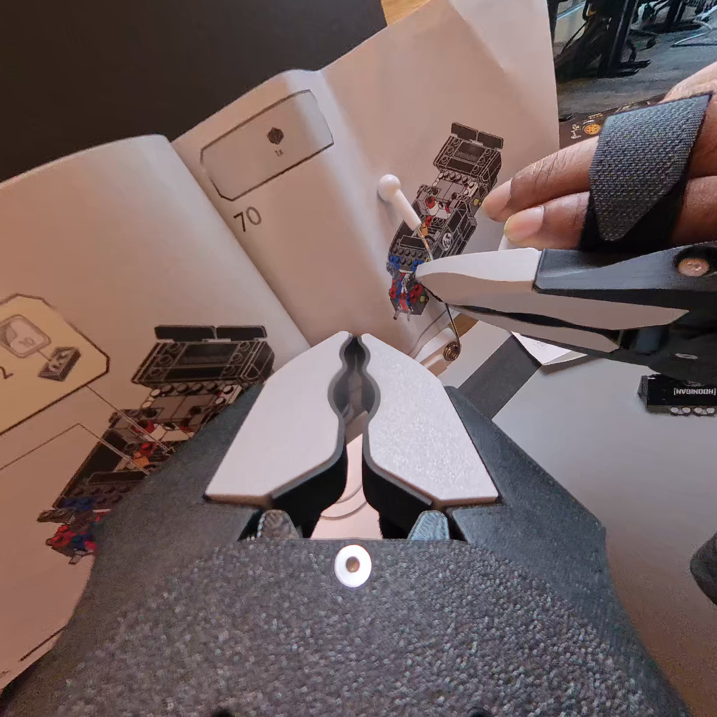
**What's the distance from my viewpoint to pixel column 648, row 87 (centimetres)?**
around 236.2 cm

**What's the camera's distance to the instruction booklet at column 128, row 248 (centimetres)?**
around 8.4 cm

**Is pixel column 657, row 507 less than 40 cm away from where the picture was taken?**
yep

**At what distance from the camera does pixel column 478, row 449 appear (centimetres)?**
around 7.5 cm

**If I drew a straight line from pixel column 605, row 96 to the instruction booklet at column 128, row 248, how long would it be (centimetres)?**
around 381.2 cm

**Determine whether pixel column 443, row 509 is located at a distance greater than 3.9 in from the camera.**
nope

